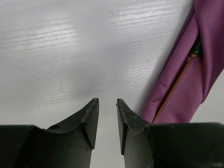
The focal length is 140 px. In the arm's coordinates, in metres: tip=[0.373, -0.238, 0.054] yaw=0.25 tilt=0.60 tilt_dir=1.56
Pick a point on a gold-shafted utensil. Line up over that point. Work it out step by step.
Gold-shafted utensil: at (176, 84)
Going straight down, the gripper lands at: (103, 89)
Gap right in the image ≈ 0.099 m
Gap up in the image ≈ 0.005 m
Image right, in the arm's axes = (cos(yaw), sin(yaw)) = (cos(0.25), sin(0.25)) = (0.969, 0.247)
Image up, in the arm's axes = (-sin(yaw), cos(yaw)) = (-0.247, 0.969)
Move = gap right × image right + gap up × image up = 0.099 × (0.969, 0.247) + 0.005 × (-0.247, 0.969) = (0.095, 0.029) m
Goal = tip + move = (0.373, -0.238) + (0.095, 0.029) = (0.468, -0.209) m
Distance to move = √(0.095² + 0.029²) = 0.099 m
Lined up already (within 0.02 m)? 0.099 ≥ 0.02, so no
